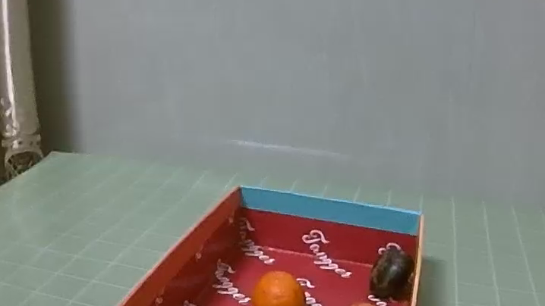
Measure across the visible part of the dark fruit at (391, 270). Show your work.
Actual span ≈ 4.1 cm
Edge pixels: (387, 299), (396, 248)
Span in the image = √((396 − 387)² + (299 − 248)²) = 52 px
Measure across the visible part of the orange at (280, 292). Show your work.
Actual span ≈ 3.6 cm
Edge pixels: (252, 305), (299, 285)
Span in the image = √((299 − 252)² + (305 − 285)²) = 51 px
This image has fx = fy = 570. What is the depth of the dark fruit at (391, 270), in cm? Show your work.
Distance = focal length × actual span / span in the image = 570 × 4.1 / 52 = 44.9 cm
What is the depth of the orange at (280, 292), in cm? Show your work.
Distance = focal length × actual span / span in the image = 570 × 3.6 / 51 = 40.2 cm
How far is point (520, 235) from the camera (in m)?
0.555
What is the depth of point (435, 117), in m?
0.652
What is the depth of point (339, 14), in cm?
64.4
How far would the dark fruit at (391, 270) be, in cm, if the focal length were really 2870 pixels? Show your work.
Distance = focal length × actual span / span in the image = 2870 × 4.1 / 52 = 226.3 cm
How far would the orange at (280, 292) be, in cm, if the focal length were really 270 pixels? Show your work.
Distance = focal length × actual span / span in the image = 270 × 3.6 / 51 = 19.1 cm
